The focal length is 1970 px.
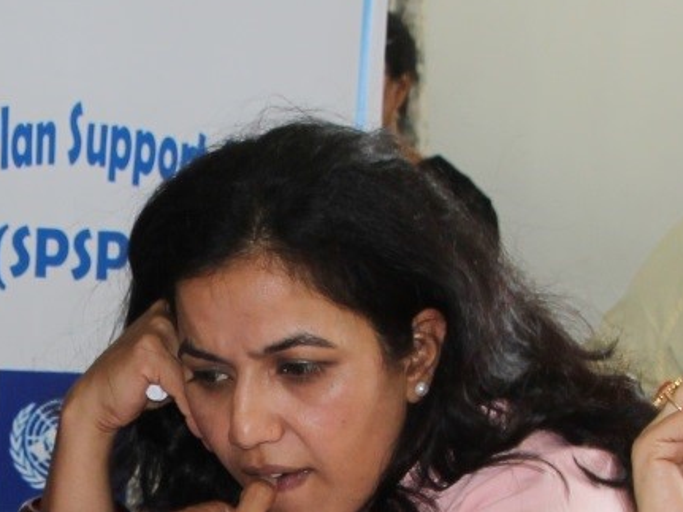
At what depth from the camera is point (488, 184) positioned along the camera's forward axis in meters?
5.81

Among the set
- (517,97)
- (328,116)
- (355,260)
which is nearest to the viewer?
(355,260)

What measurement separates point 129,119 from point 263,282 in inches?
71.8

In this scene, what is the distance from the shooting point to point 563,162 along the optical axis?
583 cm

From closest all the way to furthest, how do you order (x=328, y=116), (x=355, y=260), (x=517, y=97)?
(x=355, y=260)
(x=328, y=116)
(x=517, y=97)

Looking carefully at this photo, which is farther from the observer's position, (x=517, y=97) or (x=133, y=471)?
(x=517, y=97)

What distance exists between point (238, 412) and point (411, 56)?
310 cm

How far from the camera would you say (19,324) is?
391cm

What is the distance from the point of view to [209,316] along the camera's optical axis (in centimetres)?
221

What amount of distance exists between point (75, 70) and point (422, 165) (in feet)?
5.06

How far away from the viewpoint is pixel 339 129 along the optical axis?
7.91 feet

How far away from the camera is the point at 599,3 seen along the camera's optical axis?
5.82 meters

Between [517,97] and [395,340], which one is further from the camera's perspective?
[517,97]

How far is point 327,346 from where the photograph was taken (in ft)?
7.19

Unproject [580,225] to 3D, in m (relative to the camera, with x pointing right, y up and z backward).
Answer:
(0.69, 0.08, -5.87)

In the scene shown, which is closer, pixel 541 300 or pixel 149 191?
pixel 541 300

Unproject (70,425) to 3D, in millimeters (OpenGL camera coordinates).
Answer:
(-339, -213, -2452)

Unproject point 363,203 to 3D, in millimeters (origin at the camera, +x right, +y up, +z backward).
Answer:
(24, 59, -2260)

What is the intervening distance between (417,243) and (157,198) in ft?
1.11

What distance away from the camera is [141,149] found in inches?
156

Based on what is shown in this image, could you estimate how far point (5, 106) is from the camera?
3897mm

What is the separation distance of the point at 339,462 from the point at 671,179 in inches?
152

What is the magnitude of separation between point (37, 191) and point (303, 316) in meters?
1.83
